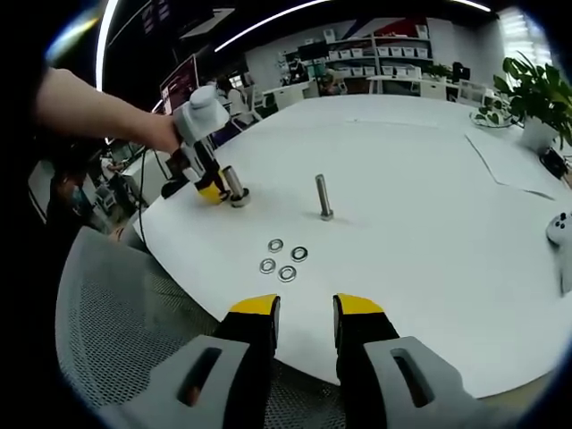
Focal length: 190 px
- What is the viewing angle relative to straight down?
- 51°
